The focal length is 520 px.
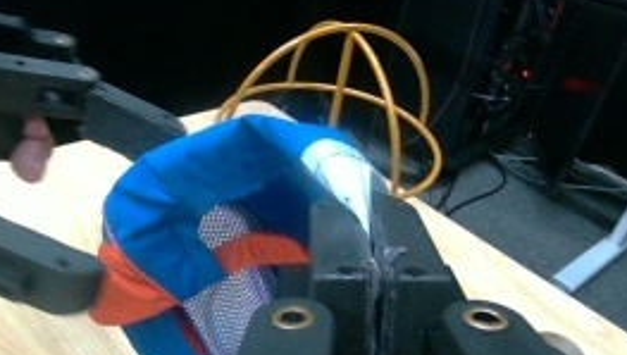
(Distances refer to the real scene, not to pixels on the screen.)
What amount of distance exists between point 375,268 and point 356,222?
0.052ft

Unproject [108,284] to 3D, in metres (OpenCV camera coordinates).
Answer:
(-0.061, 0.032, 0.151)

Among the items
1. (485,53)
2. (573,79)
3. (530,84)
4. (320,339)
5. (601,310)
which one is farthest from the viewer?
(530,84)

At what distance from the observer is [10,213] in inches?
20.43

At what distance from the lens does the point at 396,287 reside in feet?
0.254

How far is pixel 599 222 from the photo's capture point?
1.831 metres

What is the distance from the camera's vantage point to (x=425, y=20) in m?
1.573

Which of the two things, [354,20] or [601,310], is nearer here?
[601,310]

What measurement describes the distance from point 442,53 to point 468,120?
33.9 centimetres

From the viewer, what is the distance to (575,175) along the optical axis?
6.787 feet

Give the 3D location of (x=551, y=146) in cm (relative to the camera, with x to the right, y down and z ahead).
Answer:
(83.8, -10.7, 184.4)

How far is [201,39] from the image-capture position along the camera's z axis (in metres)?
1.404

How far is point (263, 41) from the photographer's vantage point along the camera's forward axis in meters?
1.565

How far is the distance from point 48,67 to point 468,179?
1.870m

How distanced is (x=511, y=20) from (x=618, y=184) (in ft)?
2.536

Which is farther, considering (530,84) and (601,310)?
(530,84)

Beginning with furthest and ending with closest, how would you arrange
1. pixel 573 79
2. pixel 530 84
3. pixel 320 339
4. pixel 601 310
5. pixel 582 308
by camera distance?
1. pixel 530 84
2. pixel 573 79
3. pixel 601 310
4. pixel 582 308
5. pixel 320 339

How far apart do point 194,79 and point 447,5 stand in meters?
0.745

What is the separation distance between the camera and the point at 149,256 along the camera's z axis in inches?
5.91

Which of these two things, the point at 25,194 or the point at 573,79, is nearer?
the point at 25,194

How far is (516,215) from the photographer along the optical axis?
5.850 feet

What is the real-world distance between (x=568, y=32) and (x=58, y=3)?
1654mm

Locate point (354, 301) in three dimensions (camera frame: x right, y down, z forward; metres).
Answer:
(0.006, 0.019, 0.078)
